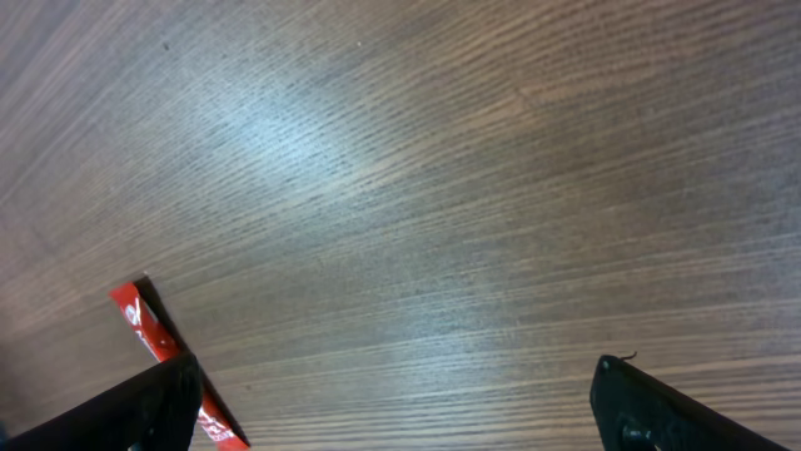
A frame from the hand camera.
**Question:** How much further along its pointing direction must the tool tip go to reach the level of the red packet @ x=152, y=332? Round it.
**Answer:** 16 centimetres.

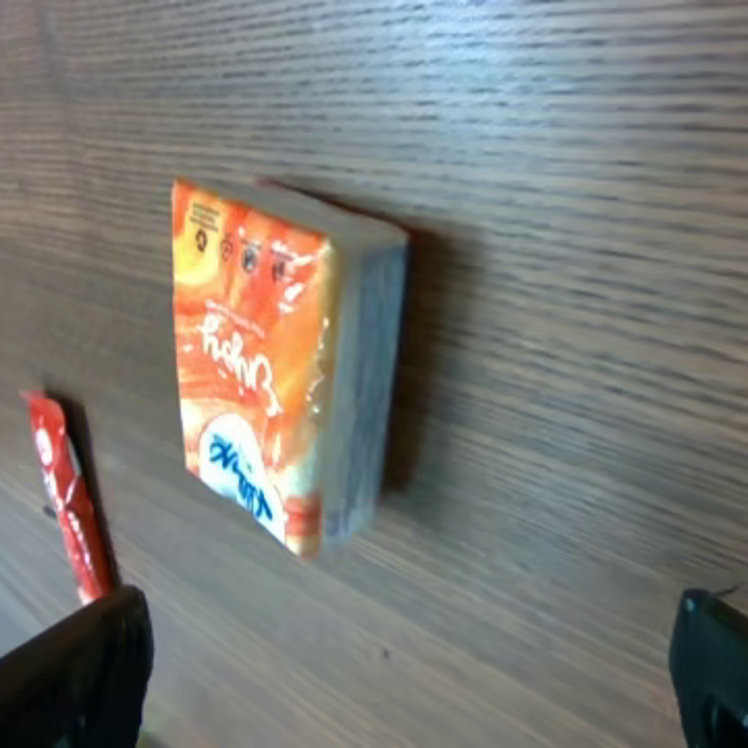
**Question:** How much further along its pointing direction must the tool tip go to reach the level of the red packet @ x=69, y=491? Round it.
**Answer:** 16 centimetres.

